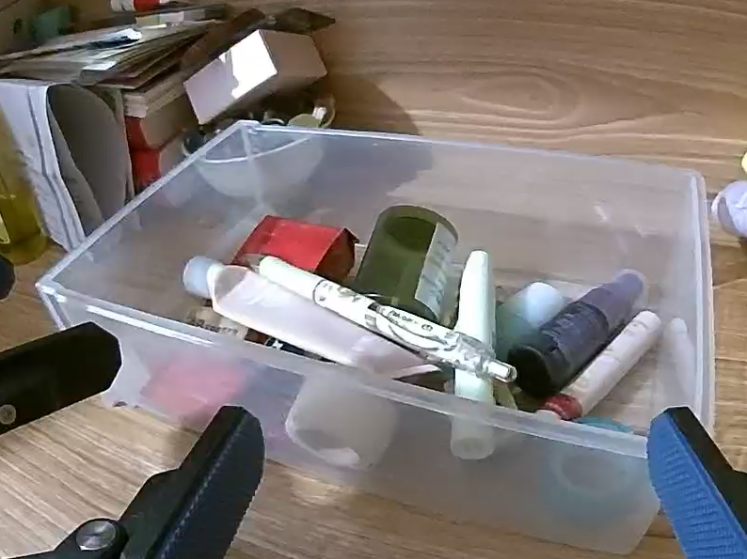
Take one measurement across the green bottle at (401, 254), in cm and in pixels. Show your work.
Real size ≈ 4.0 cm
Edge pixels: (367, 242), (448, 272)
Apparent size = √((448 - 367)² + (272 - 242)²) = 86 px
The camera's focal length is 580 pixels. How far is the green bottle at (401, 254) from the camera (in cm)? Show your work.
Depth = focal length × real size / apparent size = 580 × 4.0 / 86 = 27.0 cm
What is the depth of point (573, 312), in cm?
25.0
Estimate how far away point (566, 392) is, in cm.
22.8
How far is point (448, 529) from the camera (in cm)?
20.0
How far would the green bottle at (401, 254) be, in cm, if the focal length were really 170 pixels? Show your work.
Depth = focal length × real size / apparent size = 170 × 4.0 / 86 = 7.9 cm
